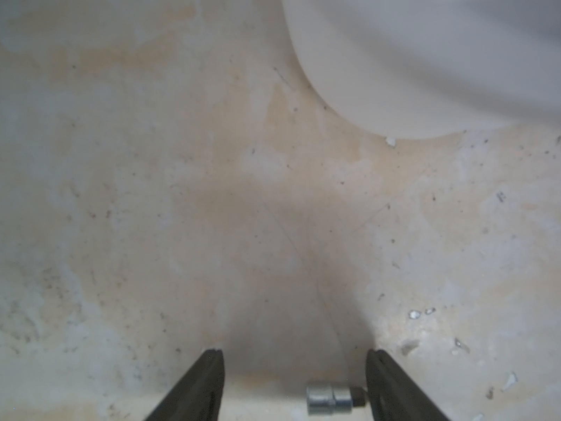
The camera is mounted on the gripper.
[request] Depth-wise, which is further back, the spot at (430, 403) or the spot at (178, 201)? Answer in a sentence.
[reply] The more distant is the spot at (178, 201).
[request] What's the distance to the desktop @ (125, 182) from the camera position? A rough figure will do. Tell me briefly.
[reply] Depth: 0.09 m.
[request] What is the direct line distance between the spot at (193, 147) and the desktop @ (125, 182)? A rough figure will do. Tell me briefly.
[reply] Looks like 0.03 m.
